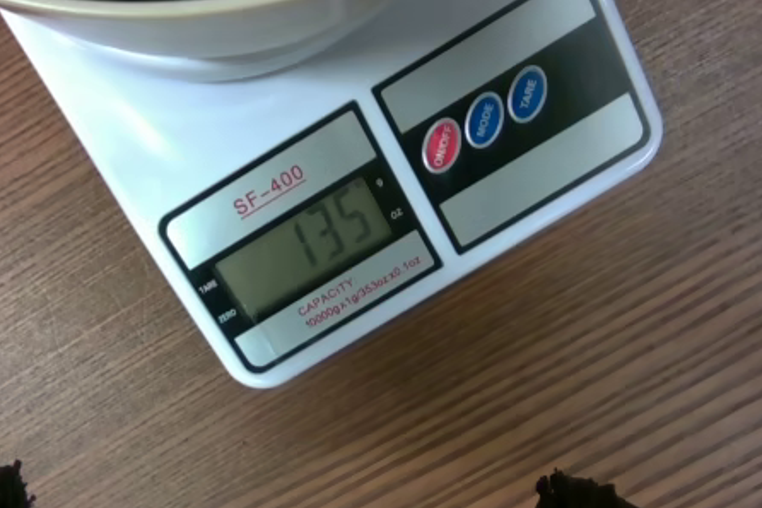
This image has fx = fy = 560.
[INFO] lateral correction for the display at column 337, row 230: right
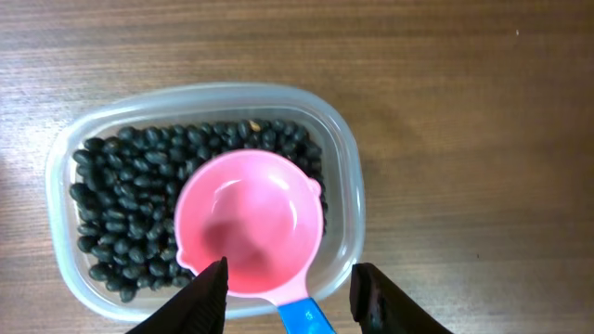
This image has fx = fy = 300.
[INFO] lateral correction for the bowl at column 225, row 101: left
